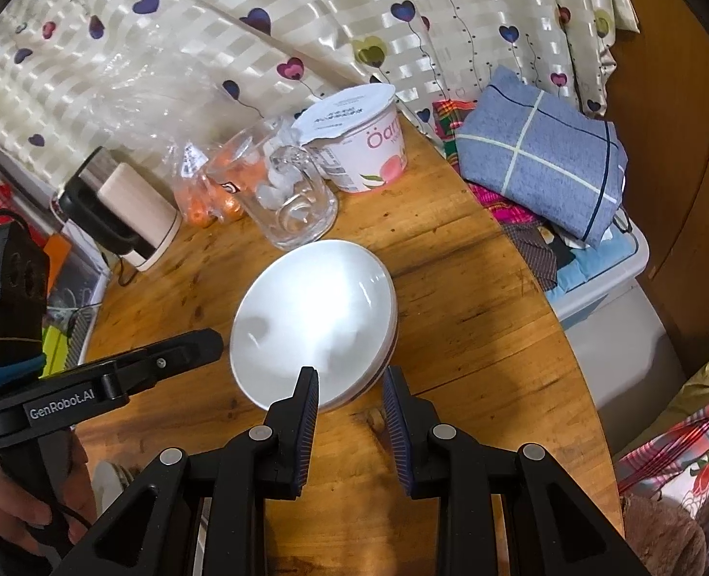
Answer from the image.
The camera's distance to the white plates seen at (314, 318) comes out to 18.7 centimeters.
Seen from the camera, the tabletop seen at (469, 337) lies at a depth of 18.5 centimeters.
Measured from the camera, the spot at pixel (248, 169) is 21.4 centimeters away.
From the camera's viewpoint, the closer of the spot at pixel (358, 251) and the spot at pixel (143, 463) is the spot at pixel (358, 251).
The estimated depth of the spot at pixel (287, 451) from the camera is 7.2 centimeters.
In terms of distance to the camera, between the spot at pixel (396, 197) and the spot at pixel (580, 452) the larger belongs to the spot at pixel (396, 197).
